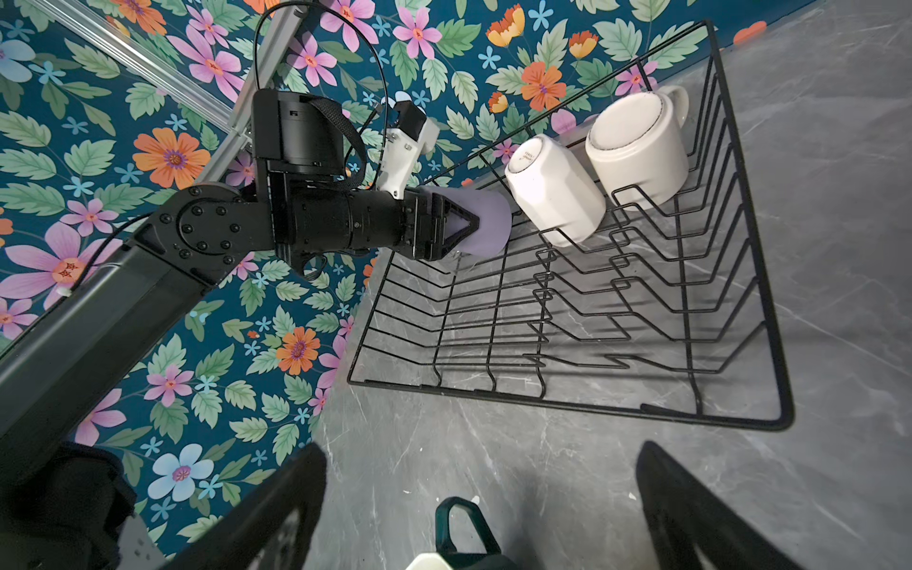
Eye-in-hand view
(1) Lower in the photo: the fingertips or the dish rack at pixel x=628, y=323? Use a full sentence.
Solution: In the photo, the fingertips appear lower than the dish rack at pixel x=628, y=323.
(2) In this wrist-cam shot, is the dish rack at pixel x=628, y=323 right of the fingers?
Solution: Yes
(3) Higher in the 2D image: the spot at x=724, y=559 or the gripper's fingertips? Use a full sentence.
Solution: The gripper's fingertips are higher in the 2D image.
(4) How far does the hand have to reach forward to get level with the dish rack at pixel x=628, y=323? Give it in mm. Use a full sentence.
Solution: Only counting the approach direction, the dish rack at pixel x=628, y=323 is forward of the fingertip plane by 218 millimeters.
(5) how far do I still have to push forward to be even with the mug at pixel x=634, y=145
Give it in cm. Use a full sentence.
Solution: The axial distance from the jaws to the mug at pixel x=634, y=145 is 25.0 centimeters.
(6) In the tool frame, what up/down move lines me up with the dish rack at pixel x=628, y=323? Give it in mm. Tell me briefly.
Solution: Move 102 millimeters down.
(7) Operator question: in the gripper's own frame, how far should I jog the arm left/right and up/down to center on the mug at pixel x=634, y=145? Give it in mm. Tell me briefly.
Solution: Go 147 millimeters to the right and 58 millimeters up.
